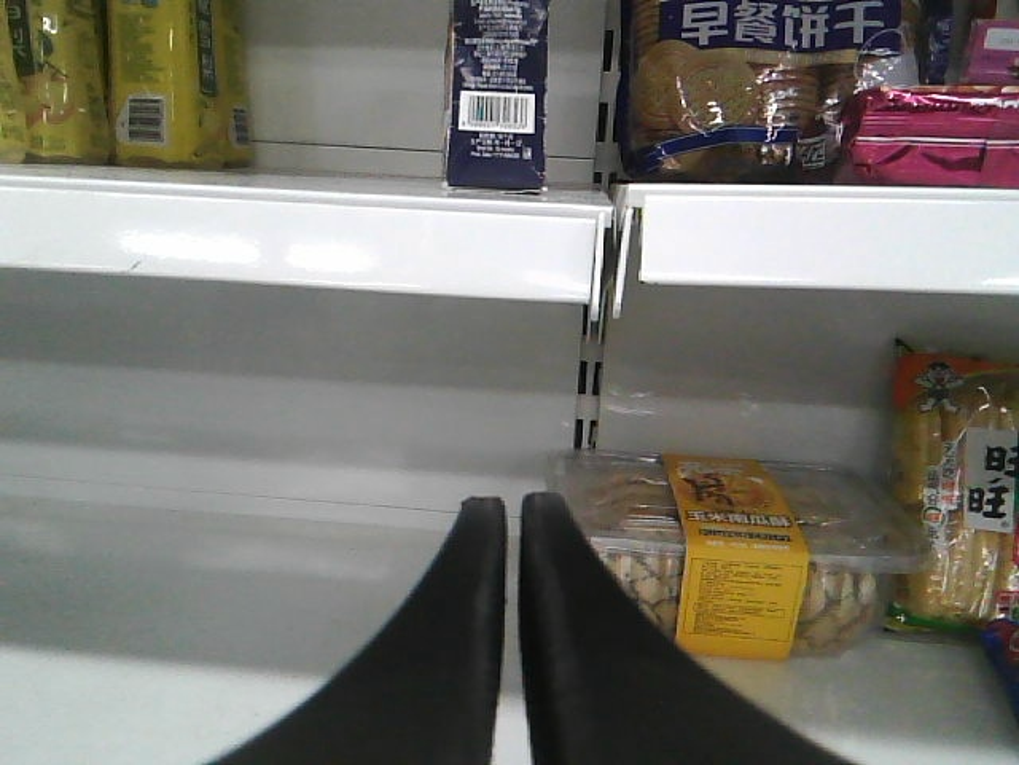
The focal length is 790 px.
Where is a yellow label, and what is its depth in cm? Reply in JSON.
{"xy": [731, 552], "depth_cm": 47.2}
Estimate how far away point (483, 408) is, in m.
0.64
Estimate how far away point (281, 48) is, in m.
0.59
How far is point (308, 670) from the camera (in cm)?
49.3
